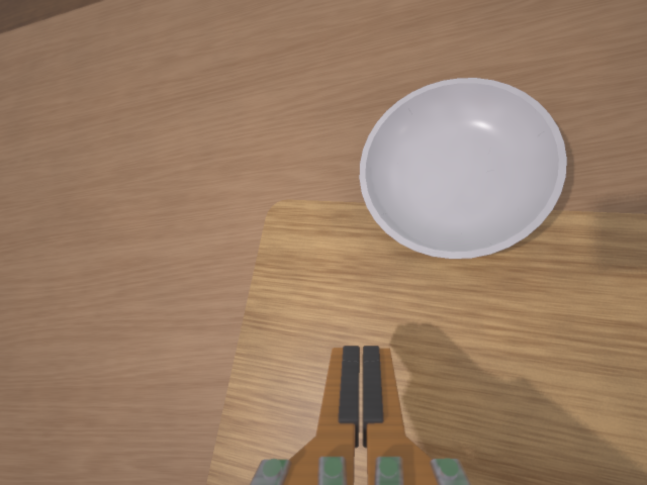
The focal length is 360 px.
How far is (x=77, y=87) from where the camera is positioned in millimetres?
309

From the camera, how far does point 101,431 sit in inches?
8.26

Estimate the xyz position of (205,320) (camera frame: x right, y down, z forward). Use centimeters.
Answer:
(-6.3, 4.3, 20.6)

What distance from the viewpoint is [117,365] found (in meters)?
0.22

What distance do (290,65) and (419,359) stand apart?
0.654ft

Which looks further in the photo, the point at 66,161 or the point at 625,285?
the point at 66,161

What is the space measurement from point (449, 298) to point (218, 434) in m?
0.13

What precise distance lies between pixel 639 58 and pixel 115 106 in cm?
33.6

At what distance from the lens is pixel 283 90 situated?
235mm

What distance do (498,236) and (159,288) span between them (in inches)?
7.52

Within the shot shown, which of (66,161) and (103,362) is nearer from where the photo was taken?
(103,362)

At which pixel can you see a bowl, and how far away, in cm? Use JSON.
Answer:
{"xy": [463, 168], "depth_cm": 17.3}

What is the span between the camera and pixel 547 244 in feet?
0.50

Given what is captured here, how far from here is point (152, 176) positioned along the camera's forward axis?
0.25m

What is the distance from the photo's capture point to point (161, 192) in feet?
0.81

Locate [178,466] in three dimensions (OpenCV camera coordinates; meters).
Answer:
(-0.071, 0.112, 0.188)

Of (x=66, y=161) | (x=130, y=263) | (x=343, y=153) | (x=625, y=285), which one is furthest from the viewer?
(x=66, y=161)

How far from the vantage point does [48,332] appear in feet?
0.80
